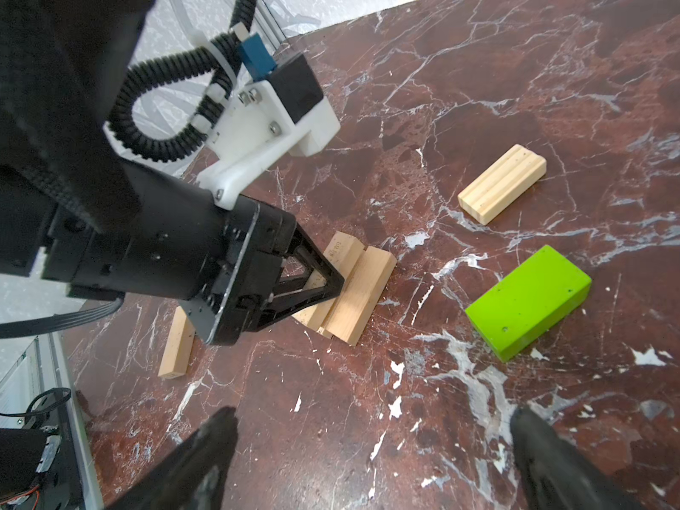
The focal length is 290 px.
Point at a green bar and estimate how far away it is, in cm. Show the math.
Position in the image: (547, 287)
Opposite edges: (483, 337), (574, 265)
Apparent span = √((574 - 483)² + (337 - 265)²) = 116 px
Physical span ≈ 6.2 cm
Distance = focal length × physical span / apparent span = 290 × 6.2 / 116 = 15.5 cm
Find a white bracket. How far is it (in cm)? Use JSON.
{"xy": [255, 133], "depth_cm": 16.2}
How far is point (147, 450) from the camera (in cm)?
28.2
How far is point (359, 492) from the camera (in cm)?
18.2
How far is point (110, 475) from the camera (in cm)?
28.9
